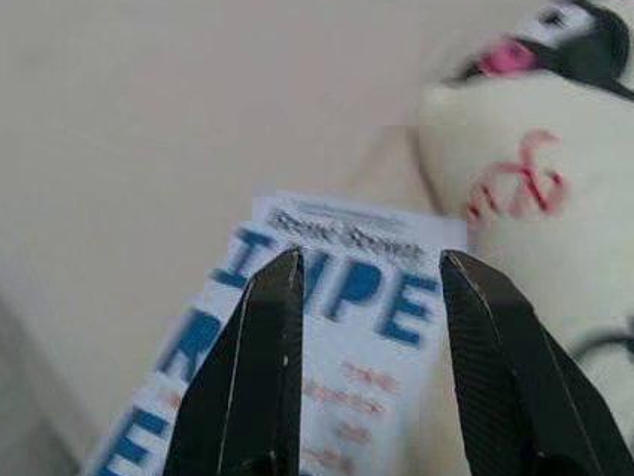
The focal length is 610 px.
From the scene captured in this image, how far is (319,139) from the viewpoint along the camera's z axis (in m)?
0.44

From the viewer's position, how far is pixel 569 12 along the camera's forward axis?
1.338ft

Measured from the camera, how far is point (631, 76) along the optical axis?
1.236 feet

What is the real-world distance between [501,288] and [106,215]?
34.7cm

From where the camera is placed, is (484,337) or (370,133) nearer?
(484,337)

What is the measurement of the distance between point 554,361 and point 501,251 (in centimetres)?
22.7

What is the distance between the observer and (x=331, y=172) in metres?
0.42

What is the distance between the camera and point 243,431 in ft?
0.24

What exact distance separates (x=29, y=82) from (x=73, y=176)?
0.340 feet

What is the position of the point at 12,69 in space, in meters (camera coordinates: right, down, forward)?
(-0.239, -0.132, 0.465)

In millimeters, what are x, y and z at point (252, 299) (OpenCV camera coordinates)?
(-10, 9, 93)

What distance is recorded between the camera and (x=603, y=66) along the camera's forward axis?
378 mm

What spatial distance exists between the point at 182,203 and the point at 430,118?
17.1 centimetres

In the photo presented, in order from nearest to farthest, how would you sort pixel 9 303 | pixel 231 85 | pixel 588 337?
1. pixel 588 337
2. pixel 9 303
3. pixel 231 85

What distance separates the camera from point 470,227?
319 millimetres

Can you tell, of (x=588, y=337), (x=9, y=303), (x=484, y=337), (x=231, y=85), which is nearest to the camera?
(x=484, y=337)

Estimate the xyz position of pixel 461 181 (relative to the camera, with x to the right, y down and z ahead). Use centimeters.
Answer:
(8.0, -3.1, 33.2)

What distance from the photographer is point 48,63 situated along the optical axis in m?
0.47

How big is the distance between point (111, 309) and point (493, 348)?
31.7 cm

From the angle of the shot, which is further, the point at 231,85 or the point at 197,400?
the point at 231,85

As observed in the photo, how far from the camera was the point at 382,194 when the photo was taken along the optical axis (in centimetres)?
40.9

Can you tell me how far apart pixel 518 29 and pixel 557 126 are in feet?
0.79

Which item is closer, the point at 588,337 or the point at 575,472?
the point at 575,472
